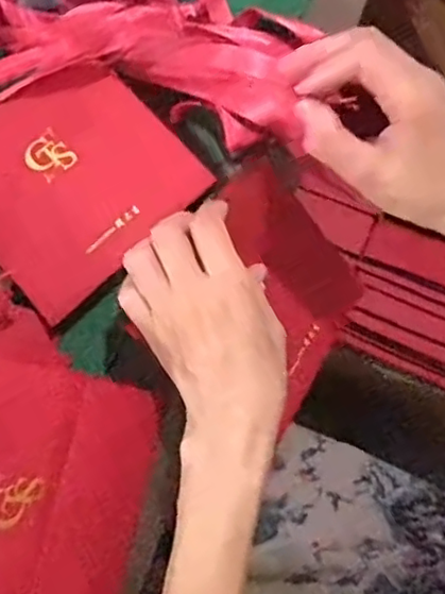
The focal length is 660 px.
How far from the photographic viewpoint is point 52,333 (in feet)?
1.366

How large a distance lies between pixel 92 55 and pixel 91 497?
0.935ft

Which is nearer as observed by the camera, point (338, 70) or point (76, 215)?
point (338, 70)

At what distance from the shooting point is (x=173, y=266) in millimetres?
365

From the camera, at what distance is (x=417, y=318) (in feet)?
2.240

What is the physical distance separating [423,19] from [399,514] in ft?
1.547

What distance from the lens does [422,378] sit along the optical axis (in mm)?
694

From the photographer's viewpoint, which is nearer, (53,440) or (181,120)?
(53,440)

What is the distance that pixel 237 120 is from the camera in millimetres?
433

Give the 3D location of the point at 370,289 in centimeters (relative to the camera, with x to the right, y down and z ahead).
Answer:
(15.4, -0.9, 68.7)

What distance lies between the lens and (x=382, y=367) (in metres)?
0.697

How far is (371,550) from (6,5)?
0.465m

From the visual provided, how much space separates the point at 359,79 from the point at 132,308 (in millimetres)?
178

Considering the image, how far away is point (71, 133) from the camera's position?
1.410 feet

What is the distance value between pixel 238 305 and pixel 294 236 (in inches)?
13.31

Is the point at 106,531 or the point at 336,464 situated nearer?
the point at 106,531

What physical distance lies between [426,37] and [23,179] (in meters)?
0.459

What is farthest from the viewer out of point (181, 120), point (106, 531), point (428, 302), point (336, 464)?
point (428, 302)

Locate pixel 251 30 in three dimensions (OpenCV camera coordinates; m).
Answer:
(0.020, -0.186, 0.445)

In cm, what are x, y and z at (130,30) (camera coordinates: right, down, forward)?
(-6.3, -18.1, 43.4)

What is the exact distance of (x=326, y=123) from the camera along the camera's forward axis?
0.361m

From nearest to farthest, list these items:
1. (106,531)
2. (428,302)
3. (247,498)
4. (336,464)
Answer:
(247,498) → (106,531) → (336,464) → (428,302)

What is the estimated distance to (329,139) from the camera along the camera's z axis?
365 mm
